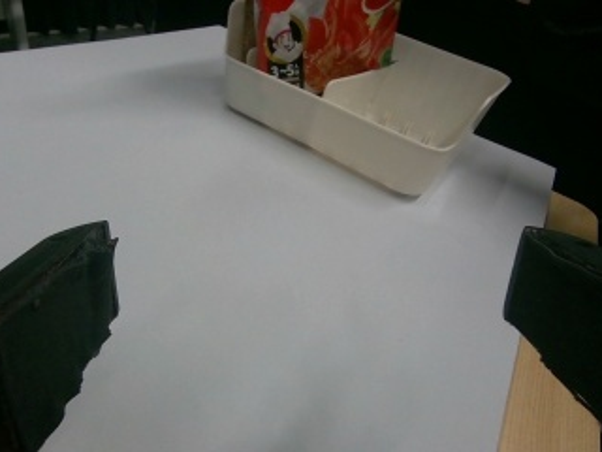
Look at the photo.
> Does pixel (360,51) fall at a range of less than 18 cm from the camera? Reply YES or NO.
NO.
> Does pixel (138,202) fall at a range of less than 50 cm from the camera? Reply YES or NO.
YES.
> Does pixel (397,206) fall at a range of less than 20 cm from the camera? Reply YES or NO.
NO.
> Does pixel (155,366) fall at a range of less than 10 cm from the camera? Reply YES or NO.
NO.
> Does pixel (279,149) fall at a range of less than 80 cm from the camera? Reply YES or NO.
YES.
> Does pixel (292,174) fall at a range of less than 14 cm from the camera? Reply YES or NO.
NO.
